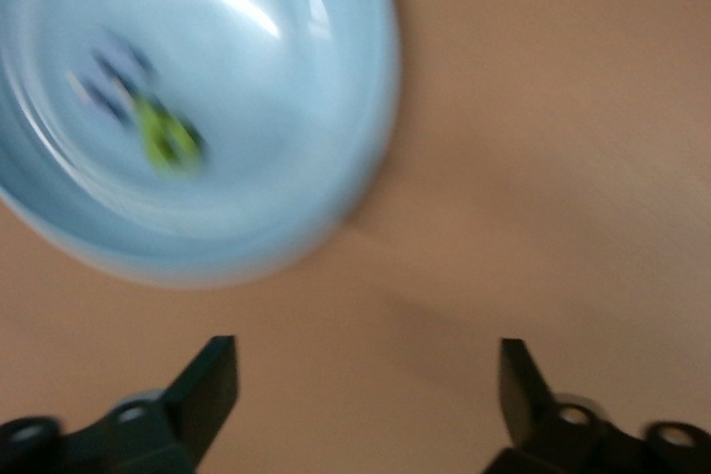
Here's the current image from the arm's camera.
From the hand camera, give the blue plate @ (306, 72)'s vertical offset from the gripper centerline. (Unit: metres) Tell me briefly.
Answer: 0.109 metres up in the wrist view.
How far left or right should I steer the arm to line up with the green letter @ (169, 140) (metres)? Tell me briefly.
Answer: 0.098 metres to the left.
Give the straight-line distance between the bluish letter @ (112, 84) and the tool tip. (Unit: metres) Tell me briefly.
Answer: The fingertips are 0.174 metres from the bluish letter @ (112, 84).
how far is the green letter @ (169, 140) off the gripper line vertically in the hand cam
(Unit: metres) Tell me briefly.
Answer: You need 0.079 metres up.
